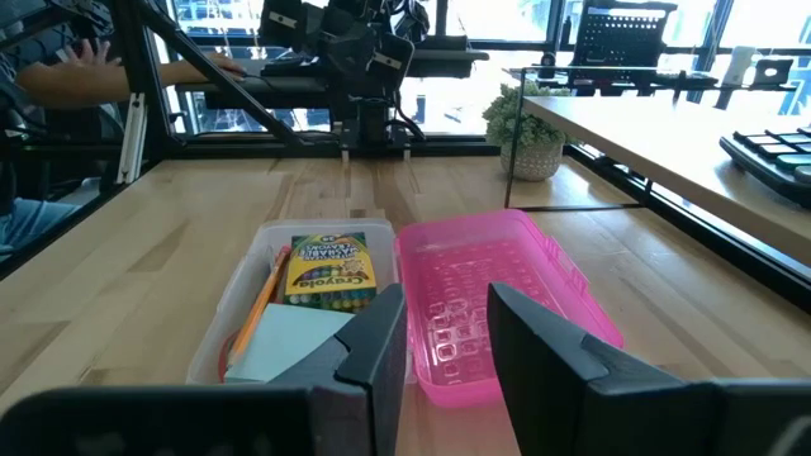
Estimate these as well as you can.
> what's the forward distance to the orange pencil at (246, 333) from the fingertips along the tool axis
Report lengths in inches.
5.7 in ahead.
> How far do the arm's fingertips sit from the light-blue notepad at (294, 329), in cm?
About 21.3 cm.
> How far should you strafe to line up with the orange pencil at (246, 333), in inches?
Probably 5.0 in to the left.
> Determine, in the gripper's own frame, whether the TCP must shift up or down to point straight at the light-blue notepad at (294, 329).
It's down.
